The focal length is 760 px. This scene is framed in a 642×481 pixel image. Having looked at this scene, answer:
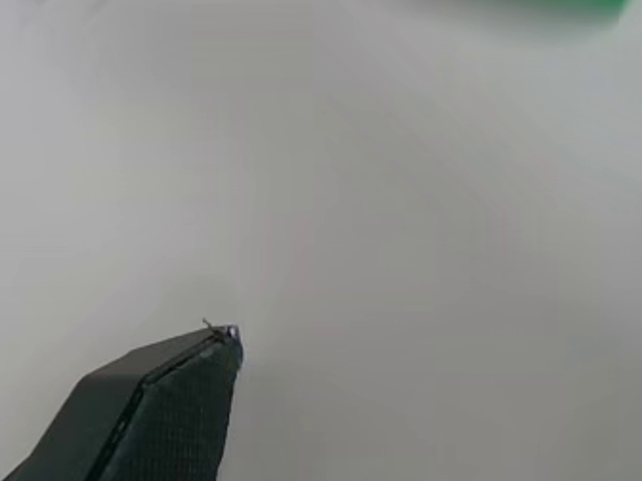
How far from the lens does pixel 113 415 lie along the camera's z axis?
7.3cm

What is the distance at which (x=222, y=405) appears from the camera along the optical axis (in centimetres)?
9.7

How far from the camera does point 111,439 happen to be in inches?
2.74

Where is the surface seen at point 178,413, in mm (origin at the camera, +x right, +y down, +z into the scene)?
(-15, 19, 82)

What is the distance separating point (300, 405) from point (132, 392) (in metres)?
0.036

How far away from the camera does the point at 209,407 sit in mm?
91

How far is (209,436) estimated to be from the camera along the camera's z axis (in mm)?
90

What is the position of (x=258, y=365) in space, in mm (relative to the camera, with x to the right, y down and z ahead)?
(-9, 18, 111)

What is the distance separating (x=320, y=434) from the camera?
0.104m

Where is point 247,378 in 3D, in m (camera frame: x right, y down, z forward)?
(-0.010, 0.020, 0.110)

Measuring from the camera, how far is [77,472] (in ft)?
0.217

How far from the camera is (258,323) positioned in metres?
0.115

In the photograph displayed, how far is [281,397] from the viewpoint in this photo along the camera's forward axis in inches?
4.25
